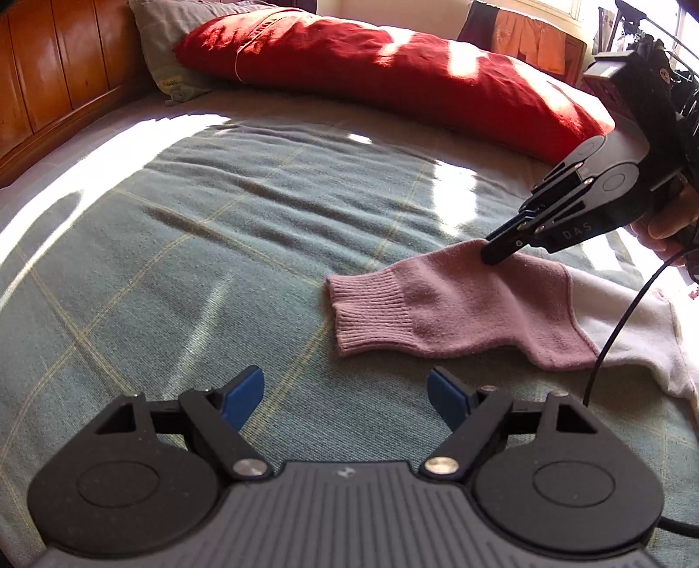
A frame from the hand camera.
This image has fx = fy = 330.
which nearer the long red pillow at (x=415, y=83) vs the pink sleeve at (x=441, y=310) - the pink sleeve
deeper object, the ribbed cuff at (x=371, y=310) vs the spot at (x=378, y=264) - the spot at (x=378, y=264)
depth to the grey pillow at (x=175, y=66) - 0.563m
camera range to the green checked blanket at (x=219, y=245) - 0.261m
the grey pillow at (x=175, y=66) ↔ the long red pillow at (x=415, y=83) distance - 0.580m
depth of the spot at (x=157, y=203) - 0.298m
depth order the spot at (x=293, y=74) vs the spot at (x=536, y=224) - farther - the spot at (x=293, y=74)
